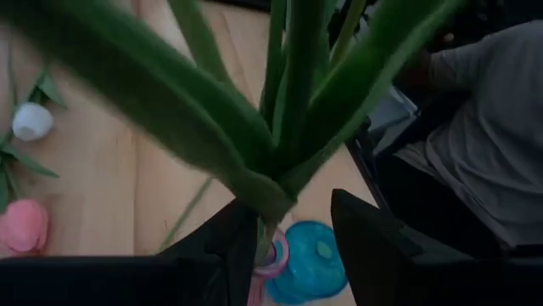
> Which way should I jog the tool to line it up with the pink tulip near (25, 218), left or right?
It's left for the pink tulip near (25, 218).
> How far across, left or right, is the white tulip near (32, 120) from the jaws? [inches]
It comes to 10.8in left.
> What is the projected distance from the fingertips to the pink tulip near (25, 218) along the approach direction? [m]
Estimated 0.111m.
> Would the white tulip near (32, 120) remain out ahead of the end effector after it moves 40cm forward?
no
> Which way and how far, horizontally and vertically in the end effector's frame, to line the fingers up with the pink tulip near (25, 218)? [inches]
It's 9.1in left and 3.1in down.
